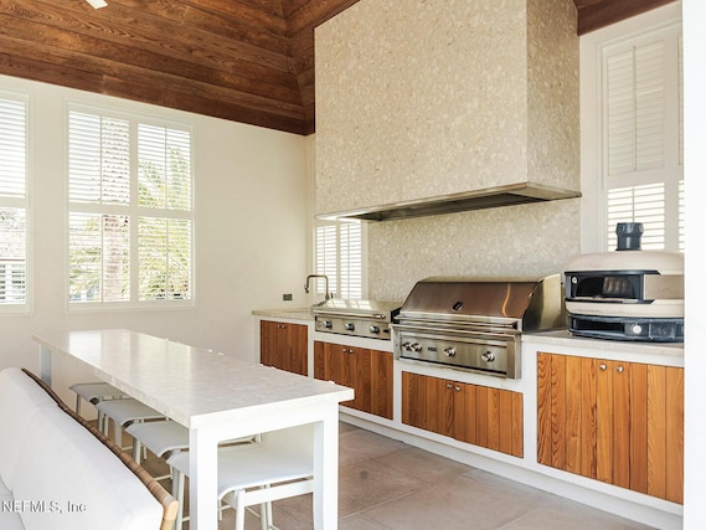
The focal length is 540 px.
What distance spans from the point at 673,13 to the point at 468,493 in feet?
9.78

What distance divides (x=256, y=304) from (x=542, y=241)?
307 cm

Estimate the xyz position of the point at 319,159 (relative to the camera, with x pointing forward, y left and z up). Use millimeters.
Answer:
(4604, 287, 903)

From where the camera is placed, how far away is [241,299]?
5.49 m

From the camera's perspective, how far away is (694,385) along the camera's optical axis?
7.08 ft

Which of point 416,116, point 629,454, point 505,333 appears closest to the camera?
point 629,454

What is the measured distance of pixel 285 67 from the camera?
537 cm

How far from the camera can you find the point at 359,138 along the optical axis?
4223 millimetres

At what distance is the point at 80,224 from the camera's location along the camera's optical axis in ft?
14.7

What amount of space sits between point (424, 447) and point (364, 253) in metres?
1.96

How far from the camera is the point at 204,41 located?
15.5 feet

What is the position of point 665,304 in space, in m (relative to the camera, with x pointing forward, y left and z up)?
(2.58, -1.49, -0.19)

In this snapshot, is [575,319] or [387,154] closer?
[575,319]

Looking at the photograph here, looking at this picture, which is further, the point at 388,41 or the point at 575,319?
the point at 388,41

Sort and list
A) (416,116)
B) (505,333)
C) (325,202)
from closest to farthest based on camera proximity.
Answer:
(505,333), (416,116), (325,202)

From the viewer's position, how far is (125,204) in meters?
4.73

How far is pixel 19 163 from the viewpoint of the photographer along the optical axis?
422 cm

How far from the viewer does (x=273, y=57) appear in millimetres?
5206

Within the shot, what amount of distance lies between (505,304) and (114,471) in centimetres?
240

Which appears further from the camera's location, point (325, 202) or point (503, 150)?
point (325, 202)

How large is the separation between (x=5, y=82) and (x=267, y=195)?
245cm

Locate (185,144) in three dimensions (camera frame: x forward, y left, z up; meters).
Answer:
(5.10, 1.59, 1.14)

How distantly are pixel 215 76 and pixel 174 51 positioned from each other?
0.45 metres
